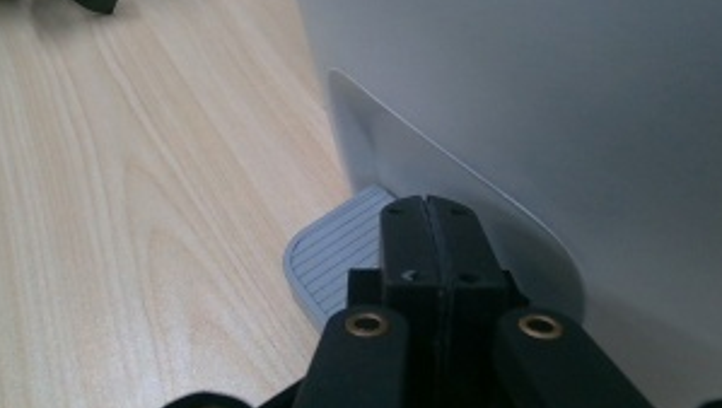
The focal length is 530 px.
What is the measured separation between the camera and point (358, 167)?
143 mm

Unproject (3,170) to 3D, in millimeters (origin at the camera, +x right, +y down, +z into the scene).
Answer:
(-146, -14, 216)

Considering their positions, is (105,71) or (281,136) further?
(105,71)

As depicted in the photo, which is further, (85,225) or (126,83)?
(126,83)

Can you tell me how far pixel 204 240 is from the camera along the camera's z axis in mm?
182

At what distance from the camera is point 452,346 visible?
0.075m

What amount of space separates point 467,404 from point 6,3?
0.356 metres

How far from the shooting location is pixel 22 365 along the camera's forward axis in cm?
15.9

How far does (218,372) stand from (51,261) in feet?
0.258

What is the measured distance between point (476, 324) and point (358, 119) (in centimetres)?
6.3

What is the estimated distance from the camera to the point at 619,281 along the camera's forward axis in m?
0.070

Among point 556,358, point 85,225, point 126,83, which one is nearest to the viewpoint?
point 556,358

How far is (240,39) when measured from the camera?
258mm

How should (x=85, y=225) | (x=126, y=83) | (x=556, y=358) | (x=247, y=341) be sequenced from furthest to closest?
(x=126, y=83) → (x=85, y=225) → (x=247, y=341) → (x=556, y=358)

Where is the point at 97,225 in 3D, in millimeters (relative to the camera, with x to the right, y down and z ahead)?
(-95, 8, 191)

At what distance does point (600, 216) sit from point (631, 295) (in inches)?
0.45

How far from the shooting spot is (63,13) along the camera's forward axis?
29.5 centimetres

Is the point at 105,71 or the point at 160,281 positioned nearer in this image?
the point at 160,281

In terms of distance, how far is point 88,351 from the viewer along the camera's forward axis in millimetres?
160

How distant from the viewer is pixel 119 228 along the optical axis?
18.9 centimetres

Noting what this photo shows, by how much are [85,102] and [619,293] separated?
241 millimetres

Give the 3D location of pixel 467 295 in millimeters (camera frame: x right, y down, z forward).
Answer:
(15, 13, 73)

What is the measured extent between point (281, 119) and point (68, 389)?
4.76 inches
